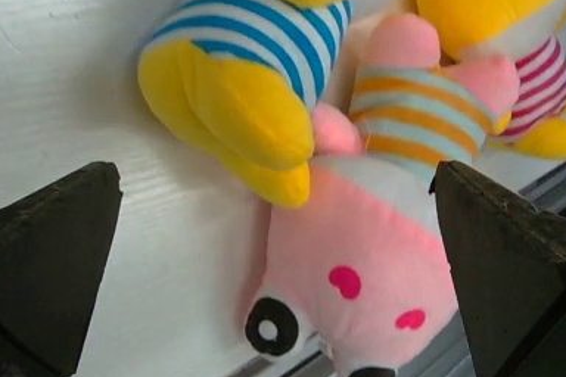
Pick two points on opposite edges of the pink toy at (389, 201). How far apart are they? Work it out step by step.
Actual span ≈ 16.4 cm
Opposite edges: (327, 348), (446, 68)
Span in the image = √((446 - 327)² + (348 - 68)²) = 304 px
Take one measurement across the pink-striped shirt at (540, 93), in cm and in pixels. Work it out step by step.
Actual span ≈ 6.2 cm
Opposite edges: (533, 126), (553, 37)
Span in the image = √((553 - 533)² + (126 - 37)²) = 91 px
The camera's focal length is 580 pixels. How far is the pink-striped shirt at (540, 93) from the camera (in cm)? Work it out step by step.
Depth = focal length · actual span / span in the image = 580 · 6.2 / 91 = 39.5 cm
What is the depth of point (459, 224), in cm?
12.9
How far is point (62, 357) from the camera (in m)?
0.114
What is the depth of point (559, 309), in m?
0.080
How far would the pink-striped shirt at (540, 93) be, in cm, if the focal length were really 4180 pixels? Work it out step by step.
Depth = focal length · actual span / span in the image = 4180 · 6.2 / 91 = 284.8 cm
